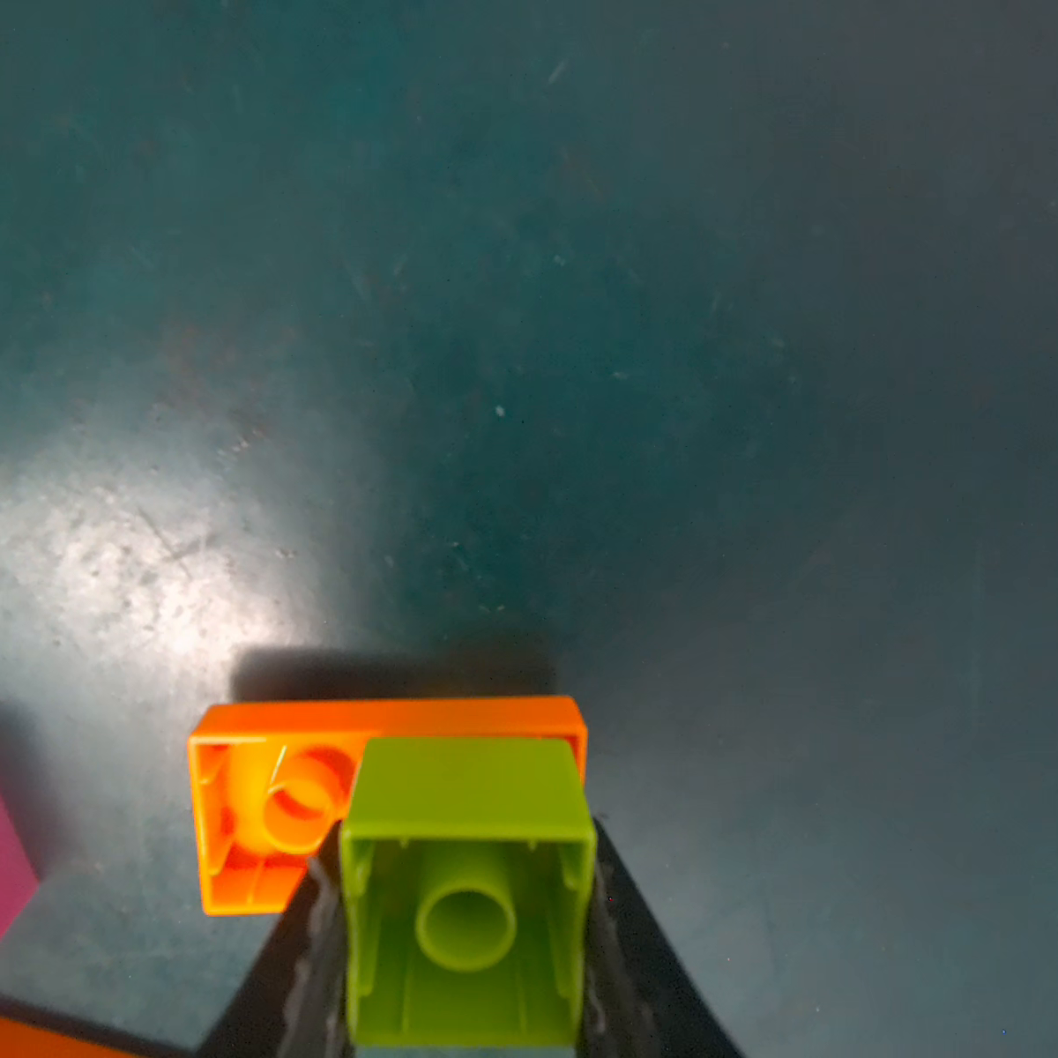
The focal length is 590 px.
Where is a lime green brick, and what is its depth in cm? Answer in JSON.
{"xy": [467, 831], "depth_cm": 7.6}
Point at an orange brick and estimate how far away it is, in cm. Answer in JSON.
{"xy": [273, 755], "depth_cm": 10.2}
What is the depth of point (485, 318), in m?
0.100
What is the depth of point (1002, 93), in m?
0.098
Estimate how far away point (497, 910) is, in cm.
8.2
